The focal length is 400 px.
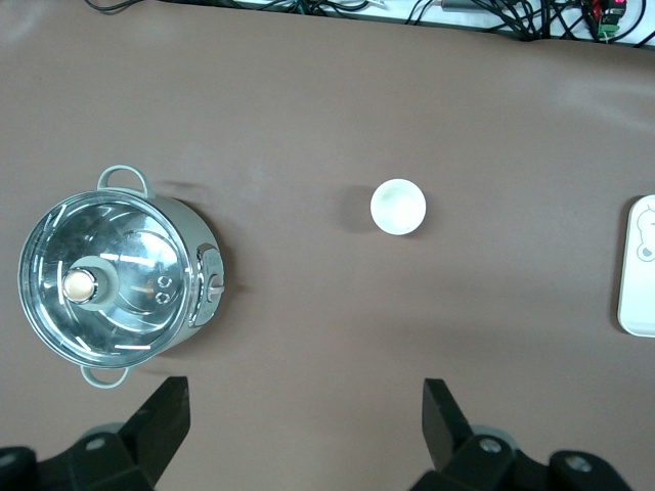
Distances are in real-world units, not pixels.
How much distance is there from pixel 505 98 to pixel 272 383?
59.4 centimetres

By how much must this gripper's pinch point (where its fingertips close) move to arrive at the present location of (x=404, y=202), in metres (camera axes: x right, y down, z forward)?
(0.120, -0.133, 0.426)

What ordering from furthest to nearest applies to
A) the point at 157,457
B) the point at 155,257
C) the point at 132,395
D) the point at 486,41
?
the point at 132,395
the point at 486,41
the point at 155,257
the point at 157,457

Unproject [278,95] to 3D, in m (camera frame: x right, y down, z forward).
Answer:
(-0.084, -0.250, 0.641)

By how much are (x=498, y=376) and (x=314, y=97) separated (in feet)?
1.778

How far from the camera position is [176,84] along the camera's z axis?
2.130 ft

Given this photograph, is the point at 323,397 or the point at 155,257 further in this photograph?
the point at 323,397

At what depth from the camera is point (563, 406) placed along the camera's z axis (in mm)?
636

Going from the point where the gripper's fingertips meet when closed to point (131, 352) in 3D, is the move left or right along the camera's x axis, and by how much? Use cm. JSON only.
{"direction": "left", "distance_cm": 27.1}

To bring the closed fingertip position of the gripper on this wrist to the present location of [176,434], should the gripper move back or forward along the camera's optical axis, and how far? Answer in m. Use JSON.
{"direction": "back", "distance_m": 0.023}

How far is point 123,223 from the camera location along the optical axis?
574 millimetres

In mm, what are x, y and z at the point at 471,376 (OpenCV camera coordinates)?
(229, 207, 643)

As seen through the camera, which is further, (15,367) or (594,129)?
(15,367)

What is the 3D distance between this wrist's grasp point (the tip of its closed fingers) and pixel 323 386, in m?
0.518

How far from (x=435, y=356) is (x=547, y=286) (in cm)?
21.0

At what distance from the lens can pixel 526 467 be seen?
103mm

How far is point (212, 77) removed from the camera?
646 millimetres

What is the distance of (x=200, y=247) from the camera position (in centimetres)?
56.2

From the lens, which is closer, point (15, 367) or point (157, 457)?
point (157, 457)

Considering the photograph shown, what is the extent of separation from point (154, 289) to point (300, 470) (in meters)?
0.386

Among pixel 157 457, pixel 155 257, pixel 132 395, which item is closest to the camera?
pixel 157 457

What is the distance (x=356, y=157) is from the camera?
2.097ft

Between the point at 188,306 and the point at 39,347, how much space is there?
14.11 inches

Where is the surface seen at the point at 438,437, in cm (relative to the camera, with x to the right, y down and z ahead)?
(3.5, 6.0, 12.7)

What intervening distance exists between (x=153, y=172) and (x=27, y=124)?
9.15 inches

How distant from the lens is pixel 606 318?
0.628 m

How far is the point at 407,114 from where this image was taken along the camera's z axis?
0.632 m
